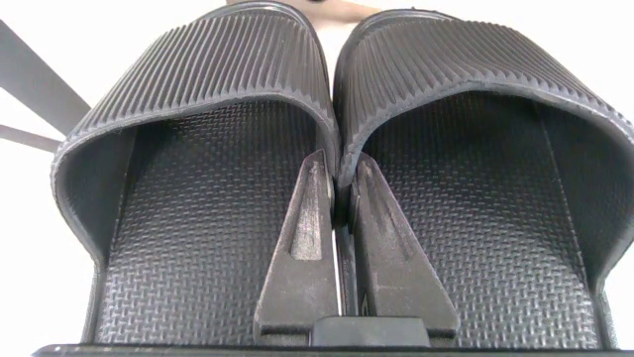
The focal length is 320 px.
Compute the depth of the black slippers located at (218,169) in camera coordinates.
Around 13.2 cm
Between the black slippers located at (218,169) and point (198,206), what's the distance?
Around 1.7 cm
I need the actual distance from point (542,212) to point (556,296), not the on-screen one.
Around 3.0 cm
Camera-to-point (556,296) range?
Around 11.1 cm
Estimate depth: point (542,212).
Around 12.2 cm
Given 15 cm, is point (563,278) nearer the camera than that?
Yes
